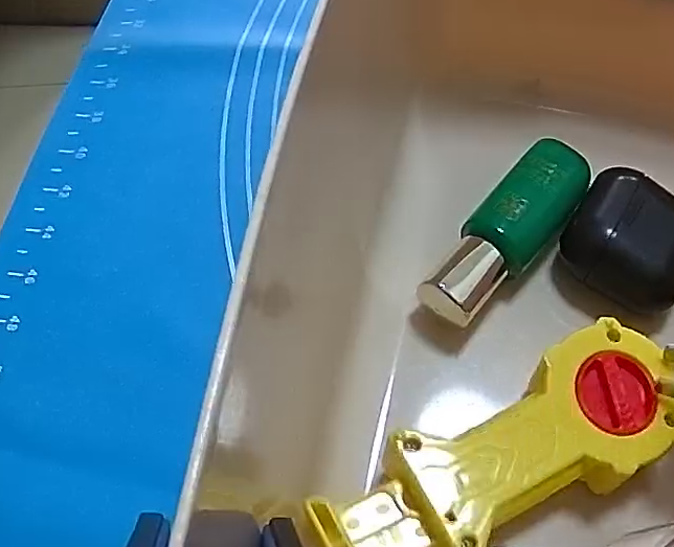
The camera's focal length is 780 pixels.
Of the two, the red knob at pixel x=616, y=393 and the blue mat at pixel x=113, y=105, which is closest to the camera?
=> The red knob is nearer.
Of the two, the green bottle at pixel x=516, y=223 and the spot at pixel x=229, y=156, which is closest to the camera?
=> The green bottle at pixel x=516, y=223 is nearer.
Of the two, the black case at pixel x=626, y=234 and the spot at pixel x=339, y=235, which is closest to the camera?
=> The spot at pixel x=339, y=235 is nearer.
